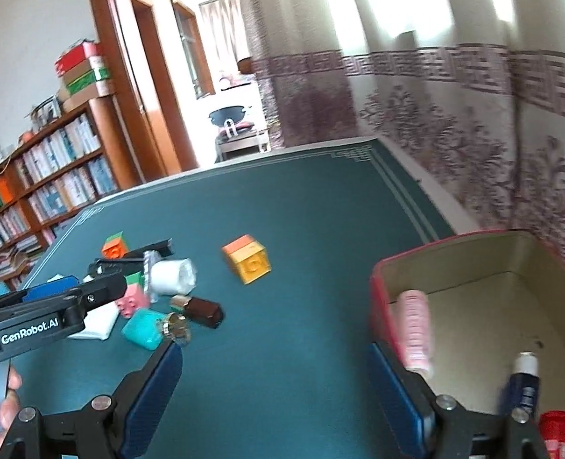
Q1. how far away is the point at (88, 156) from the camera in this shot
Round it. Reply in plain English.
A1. Somewhere near 120 cm.

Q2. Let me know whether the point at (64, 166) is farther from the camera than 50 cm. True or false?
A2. True.

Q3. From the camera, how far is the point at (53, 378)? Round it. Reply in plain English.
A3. Around 22 cm.

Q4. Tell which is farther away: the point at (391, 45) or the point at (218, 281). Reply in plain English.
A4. The point at (391, 45) is farther.

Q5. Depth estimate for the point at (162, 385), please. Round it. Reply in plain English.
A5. Approximately 8 cm.

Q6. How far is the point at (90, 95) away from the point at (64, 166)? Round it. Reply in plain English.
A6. My estimate is 43 cm.

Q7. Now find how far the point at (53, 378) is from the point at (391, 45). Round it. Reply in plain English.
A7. Just about 70 cm.

